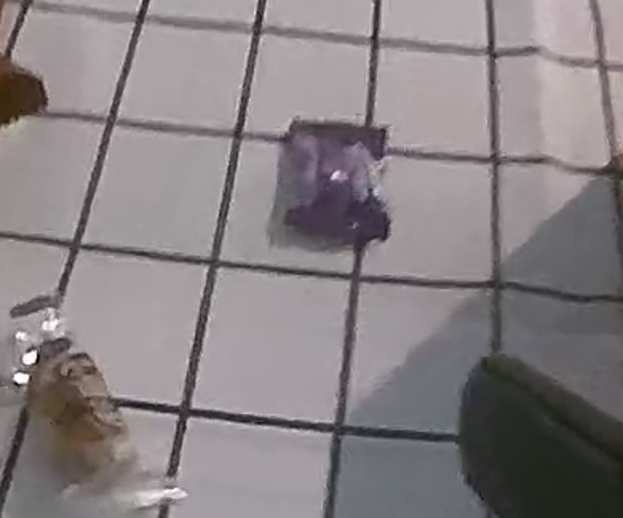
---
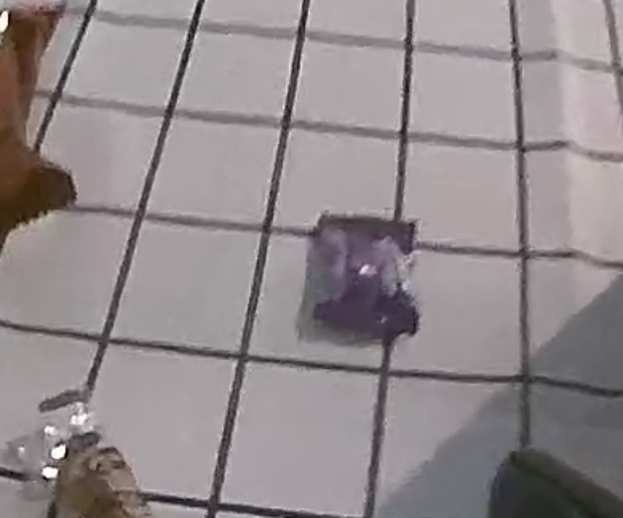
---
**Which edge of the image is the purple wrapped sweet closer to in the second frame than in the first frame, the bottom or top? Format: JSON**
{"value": "bottom"}

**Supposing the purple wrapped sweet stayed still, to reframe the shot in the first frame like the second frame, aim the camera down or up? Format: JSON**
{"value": "up"}

